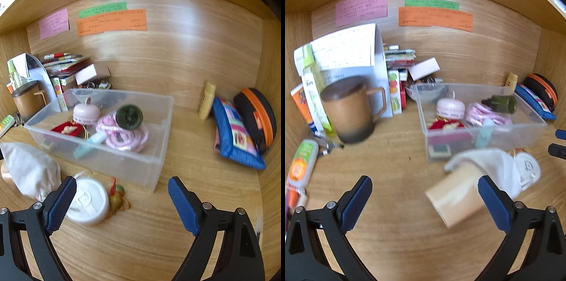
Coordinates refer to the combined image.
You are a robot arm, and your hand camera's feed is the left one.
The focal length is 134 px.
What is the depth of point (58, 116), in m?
0.329
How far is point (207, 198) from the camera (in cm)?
16.9
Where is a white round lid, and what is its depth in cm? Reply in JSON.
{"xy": [89, 201], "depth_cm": 15.5}
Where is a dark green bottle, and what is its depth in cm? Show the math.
Pixel: (129, 117)
Opposite edges: (115, 117), (143, 117)
Size in the image = 143 - 115 = 28 px
Real size ~ 4.1 cm
Depth = focal length * real size / size in the image = 134 * 4.1 / 28 = 19.6 cm
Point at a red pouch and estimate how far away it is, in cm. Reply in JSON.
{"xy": [76, 132], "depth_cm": 26.3}
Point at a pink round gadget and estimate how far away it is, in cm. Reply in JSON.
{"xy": [86, 113], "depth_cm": 26.7}
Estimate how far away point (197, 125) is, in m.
0.293
